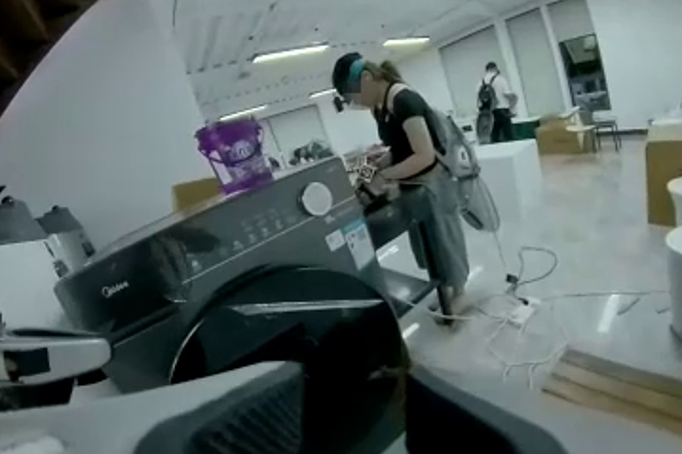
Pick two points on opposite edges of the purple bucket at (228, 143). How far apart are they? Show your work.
Real size ~ 12.5 cm
Edges: (210, 161), (261, 150)
Apparent size = sqrt((261 - 210)**2 + (161 - 150)**2) = 52 px
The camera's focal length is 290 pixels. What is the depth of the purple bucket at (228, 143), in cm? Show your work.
Depth = focal length * real size / apparent size = 290 * 12.5 / 52 = 69.7 cm
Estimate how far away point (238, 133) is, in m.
0.639
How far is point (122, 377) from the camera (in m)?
0.381
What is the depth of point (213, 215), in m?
0.451
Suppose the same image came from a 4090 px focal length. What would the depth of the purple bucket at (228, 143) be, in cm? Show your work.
Depth = focal length * real size / apparent size = 4090 * 12.5 / 52 = 983.2 cm
